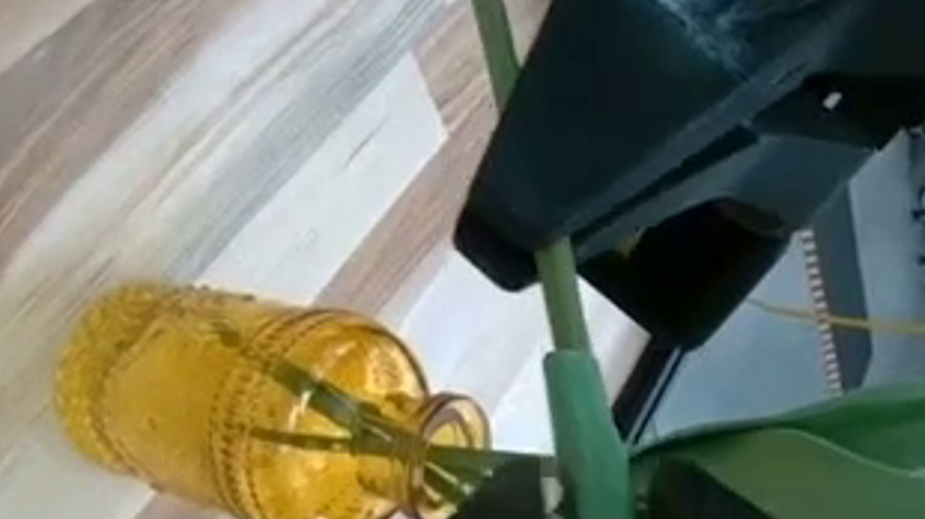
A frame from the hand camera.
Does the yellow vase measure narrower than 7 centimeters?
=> yes
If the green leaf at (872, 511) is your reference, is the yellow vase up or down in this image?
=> up
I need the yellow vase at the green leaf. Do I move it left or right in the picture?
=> right
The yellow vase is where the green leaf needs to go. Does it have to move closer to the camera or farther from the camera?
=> farther
